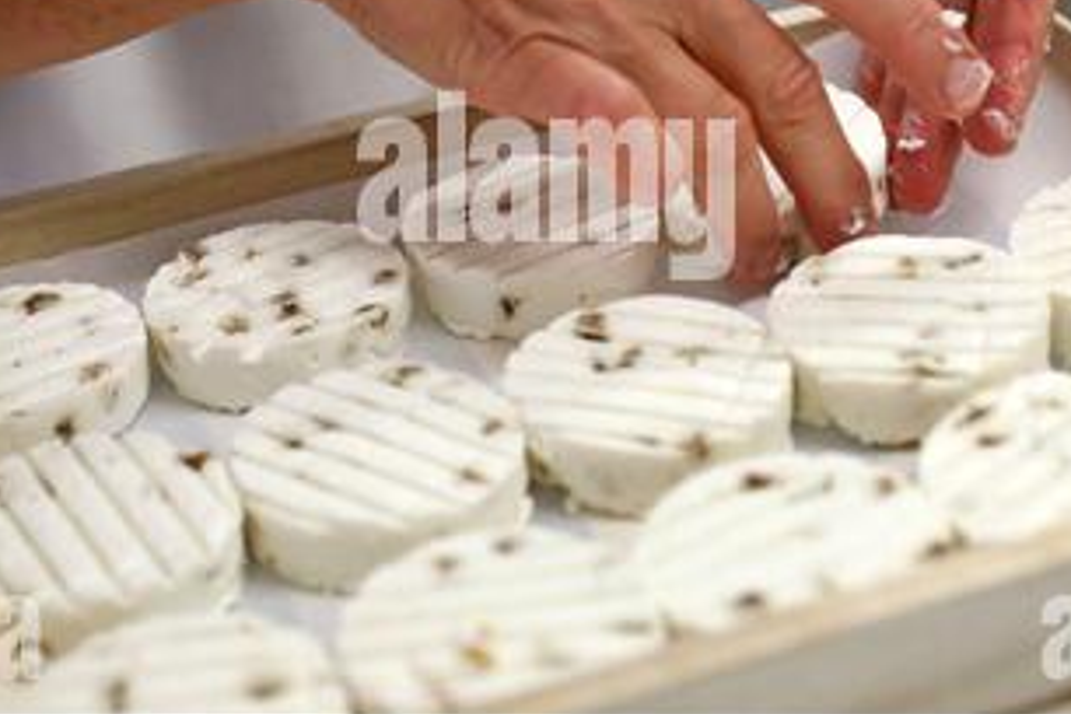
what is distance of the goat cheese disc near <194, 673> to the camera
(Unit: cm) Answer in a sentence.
The camera is 70.3 cm from the goat cheese disc near <194, 673>.
